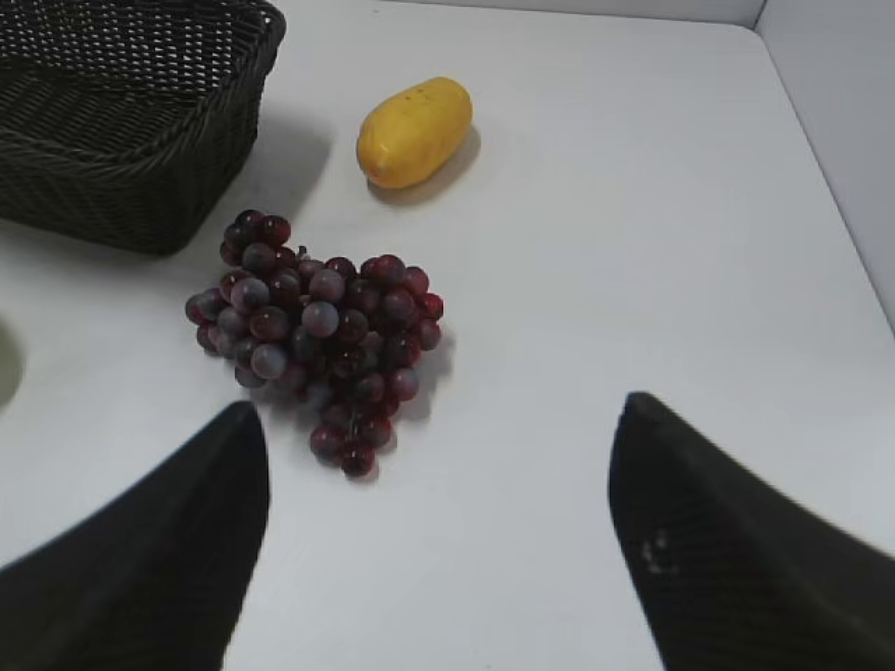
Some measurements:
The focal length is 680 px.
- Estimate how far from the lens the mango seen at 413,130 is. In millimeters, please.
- around 474 millimeters
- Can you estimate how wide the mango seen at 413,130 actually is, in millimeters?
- around 63 millimeters
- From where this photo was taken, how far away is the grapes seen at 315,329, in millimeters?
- around 341 millimeters
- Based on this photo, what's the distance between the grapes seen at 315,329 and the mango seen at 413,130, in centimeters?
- around 19.3 centimeters
